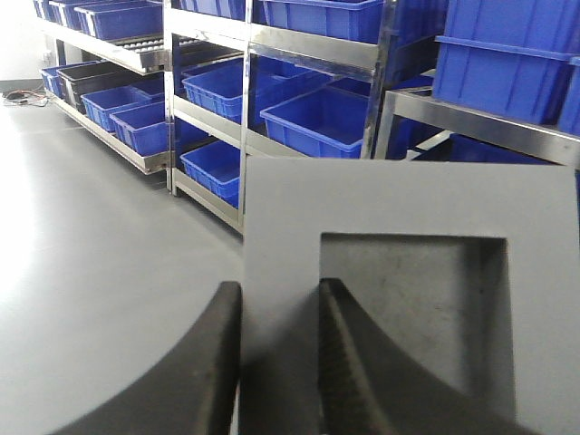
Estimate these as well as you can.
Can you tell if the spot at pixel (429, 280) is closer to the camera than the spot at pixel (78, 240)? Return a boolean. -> true
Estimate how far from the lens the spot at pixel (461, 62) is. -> I'd estimate 1.2 m.
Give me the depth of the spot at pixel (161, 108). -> Its depth is about 2.8 m.
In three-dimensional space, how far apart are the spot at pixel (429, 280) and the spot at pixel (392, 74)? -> Looks like 1.2 m.
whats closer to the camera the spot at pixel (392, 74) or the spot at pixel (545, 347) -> Pretty sure it's the spot at pixel (545, 347).
